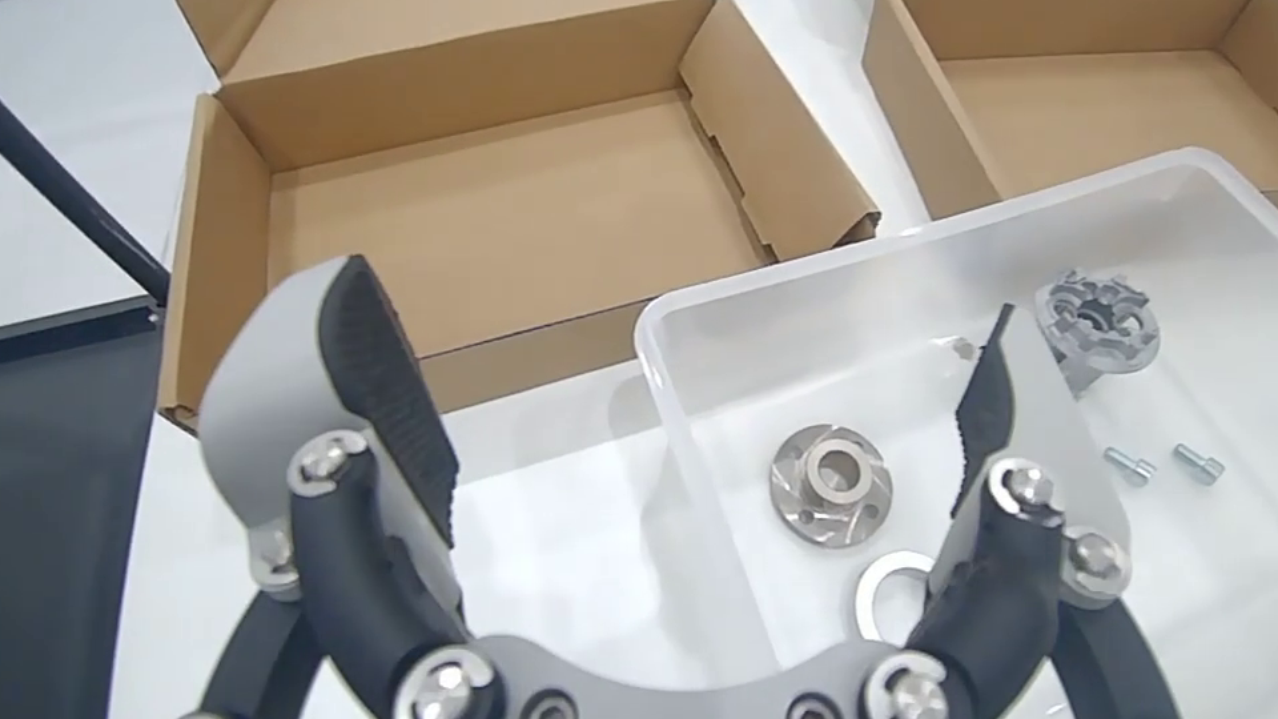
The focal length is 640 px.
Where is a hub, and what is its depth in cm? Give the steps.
Position in the image: (826, 479)
Edge pixels: (801, 430), (859, 545)
Size in pixels = √((859 - 801)² + (545 - 430)²) = 129 px
Real size ≈ 5.7 cm
Distance = focal length · real size / size in pixels = 640 · 5.7 / 129 = 28.3 cm
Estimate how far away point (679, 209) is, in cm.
39.9
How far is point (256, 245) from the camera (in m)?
0.373
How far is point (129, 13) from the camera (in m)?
1.380
